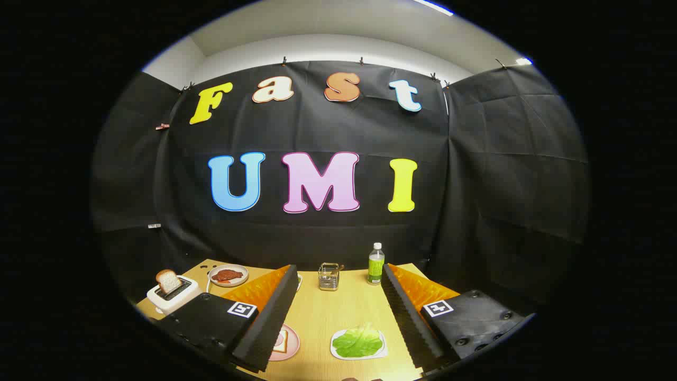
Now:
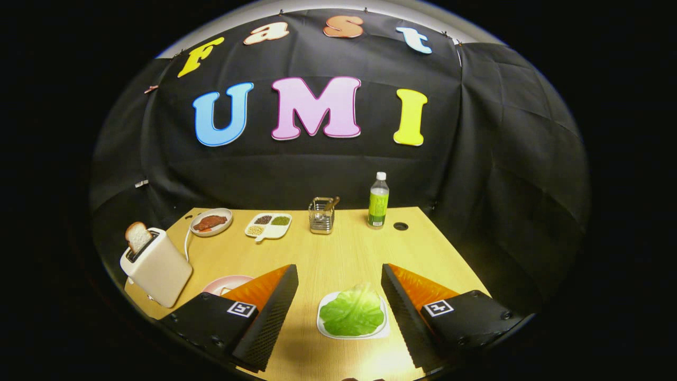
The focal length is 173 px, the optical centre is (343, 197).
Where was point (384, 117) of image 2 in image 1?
[379, 187]
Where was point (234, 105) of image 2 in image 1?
[248, 174]
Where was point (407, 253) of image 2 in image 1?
hidden
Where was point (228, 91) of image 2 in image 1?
[242, 158]
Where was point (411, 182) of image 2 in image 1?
[405, 243]
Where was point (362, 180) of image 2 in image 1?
[362, 245]
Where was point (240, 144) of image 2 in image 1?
[254, 212]
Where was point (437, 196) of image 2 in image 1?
[430, 249]
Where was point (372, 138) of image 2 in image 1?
[370, 209]
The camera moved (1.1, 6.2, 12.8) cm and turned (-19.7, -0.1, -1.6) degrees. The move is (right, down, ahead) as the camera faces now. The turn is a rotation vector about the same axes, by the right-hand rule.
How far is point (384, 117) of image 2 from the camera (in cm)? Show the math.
Match in image 1: (379, 187)
Lens distortion: too large to triangulate
Depth ≈ 63.6 cm
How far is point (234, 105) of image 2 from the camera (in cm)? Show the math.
Match in image 1: (248, 174)
Lens distortion: too large to triangulate
Depth ≈ 52.0 cm
